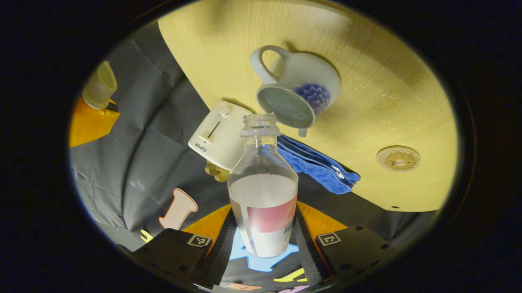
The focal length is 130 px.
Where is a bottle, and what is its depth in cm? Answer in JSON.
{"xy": [262, 182], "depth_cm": 8.9}
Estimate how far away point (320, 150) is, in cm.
31.7
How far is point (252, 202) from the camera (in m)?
0.088
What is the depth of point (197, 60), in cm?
19.0
